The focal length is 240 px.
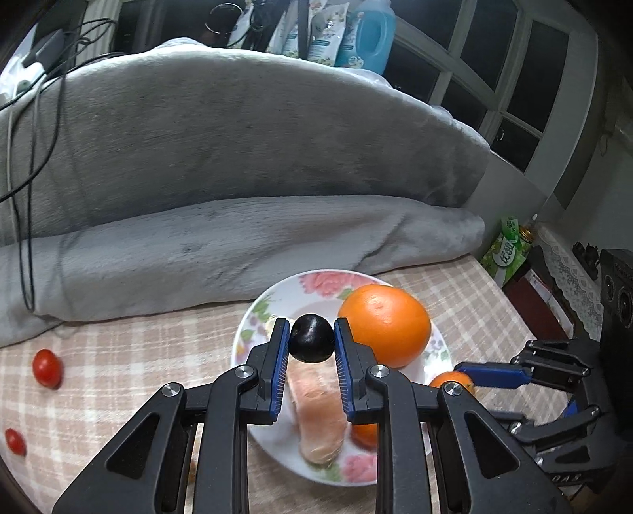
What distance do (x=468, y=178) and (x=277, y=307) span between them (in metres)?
0.35

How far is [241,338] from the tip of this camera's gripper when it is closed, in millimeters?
57

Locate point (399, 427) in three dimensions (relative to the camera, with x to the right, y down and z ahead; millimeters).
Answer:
(24, 46, 53)

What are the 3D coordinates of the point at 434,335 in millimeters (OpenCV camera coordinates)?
(114, 68, 199)

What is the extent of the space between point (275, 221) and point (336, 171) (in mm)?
81

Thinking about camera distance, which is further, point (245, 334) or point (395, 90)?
point (395, 90)

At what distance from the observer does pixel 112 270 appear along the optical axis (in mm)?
137

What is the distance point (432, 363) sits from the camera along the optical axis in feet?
0.60

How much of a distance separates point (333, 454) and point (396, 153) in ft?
0.91

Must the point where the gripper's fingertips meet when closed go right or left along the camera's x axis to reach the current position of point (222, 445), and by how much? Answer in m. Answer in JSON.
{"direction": "left", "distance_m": 0.023}

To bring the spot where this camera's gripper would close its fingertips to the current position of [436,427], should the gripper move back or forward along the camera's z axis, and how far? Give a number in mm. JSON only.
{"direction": "back", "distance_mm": 70}

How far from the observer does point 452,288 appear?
0.31 meters

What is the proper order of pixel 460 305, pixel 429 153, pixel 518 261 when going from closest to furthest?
pixel 429 153 → pixel 460 305 → pixel 518 261

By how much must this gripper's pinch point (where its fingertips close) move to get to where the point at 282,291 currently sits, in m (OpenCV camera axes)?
(-0.024, -0.011, 0.066)

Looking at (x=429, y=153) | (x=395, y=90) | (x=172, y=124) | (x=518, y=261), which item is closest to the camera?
(x=172, y=124)

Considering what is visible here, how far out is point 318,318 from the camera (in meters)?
0.12

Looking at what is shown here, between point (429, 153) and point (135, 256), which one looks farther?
point (429, 153)

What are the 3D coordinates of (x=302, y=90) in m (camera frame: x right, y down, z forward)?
(-0.007, -0.135, 0.156)

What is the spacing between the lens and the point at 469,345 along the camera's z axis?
23.9 cm

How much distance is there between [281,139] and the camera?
182 millimetres

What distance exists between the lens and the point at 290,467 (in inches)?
4.01

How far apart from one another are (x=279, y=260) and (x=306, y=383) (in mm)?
111

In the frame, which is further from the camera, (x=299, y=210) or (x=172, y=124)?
(x=299, y=210)

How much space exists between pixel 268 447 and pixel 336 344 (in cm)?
7.7

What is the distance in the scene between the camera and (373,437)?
0.12 m

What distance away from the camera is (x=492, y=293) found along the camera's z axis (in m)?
0.33

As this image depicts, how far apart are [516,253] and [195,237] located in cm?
77.6
